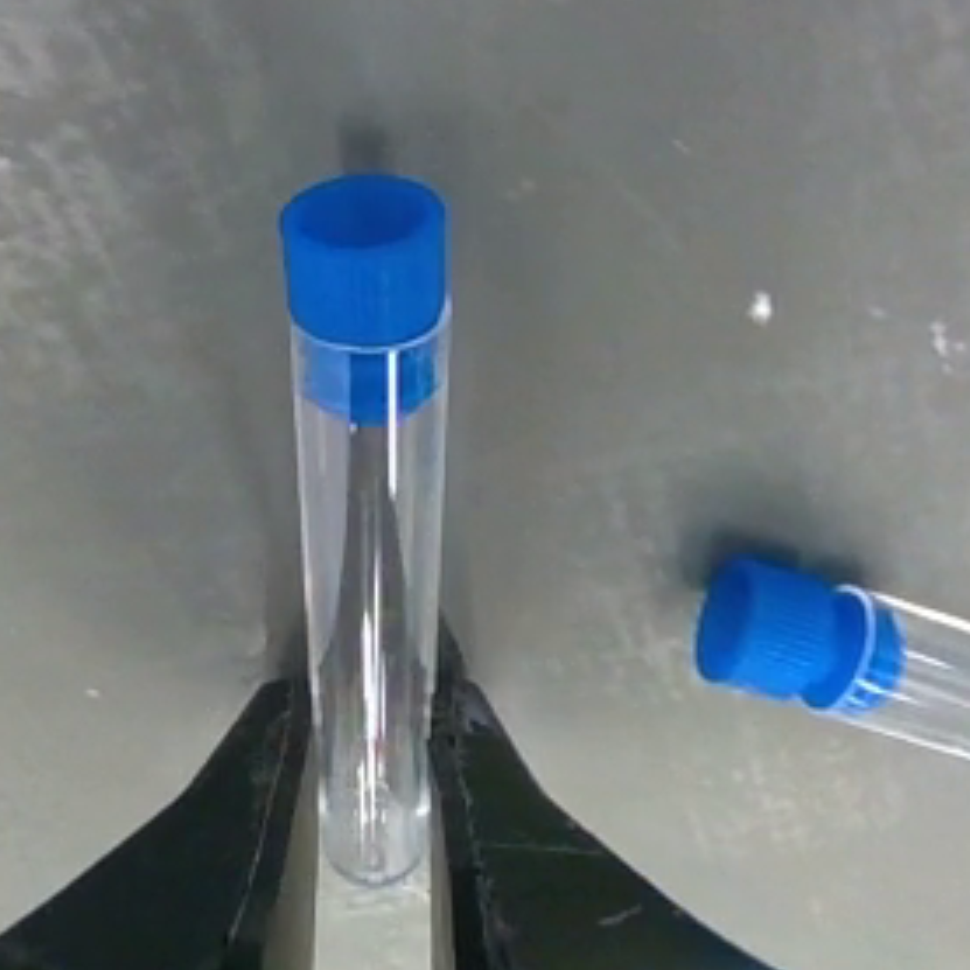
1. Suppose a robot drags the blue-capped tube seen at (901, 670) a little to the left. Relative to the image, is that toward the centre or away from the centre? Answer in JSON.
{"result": "toward the centre"}
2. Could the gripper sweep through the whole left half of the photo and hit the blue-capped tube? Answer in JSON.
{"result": "no"}
